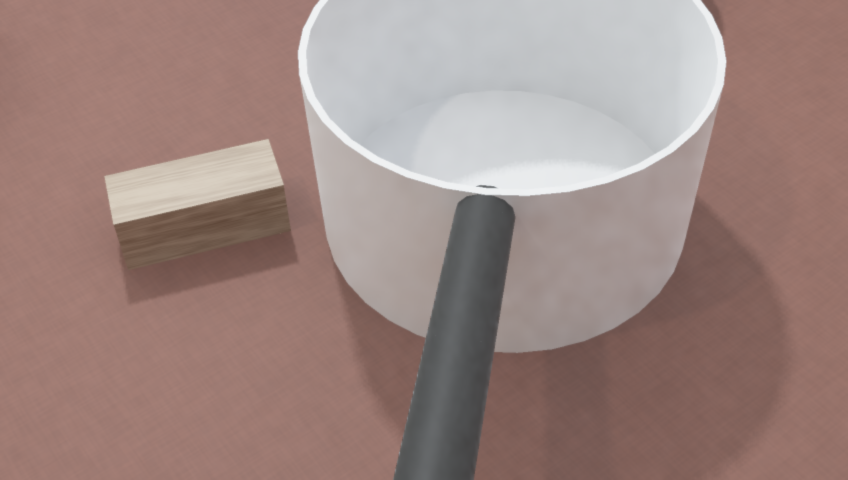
The pot at column 504, row 131 lies at a distance from point column 567, row 418 of about 16 centimeters.
Between the pot at column 504, row 131 and point column 638, row 185, the one lying at greater depth is the pot at column 504, row 131.
Point column 358, row 234 is at a depth of 47 centimeters.
